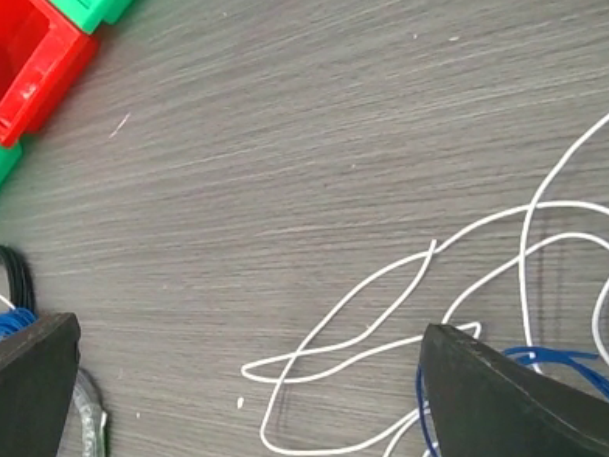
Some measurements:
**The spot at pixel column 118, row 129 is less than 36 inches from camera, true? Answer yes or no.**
Yes.

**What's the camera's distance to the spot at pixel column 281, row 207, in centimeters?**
32.9 centimeters, roughly.

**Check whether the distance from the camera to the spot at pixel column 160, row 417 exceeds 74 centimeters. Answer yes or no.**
No.

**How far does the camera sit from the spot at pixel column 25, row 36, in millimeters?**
581 millimeters.

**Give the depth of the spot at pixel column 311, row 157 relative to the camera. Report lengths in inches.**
12.8 inches.

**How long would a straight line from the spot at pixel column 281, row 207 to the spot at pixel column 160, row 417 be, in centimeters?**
Just about 13.8 centimeters.

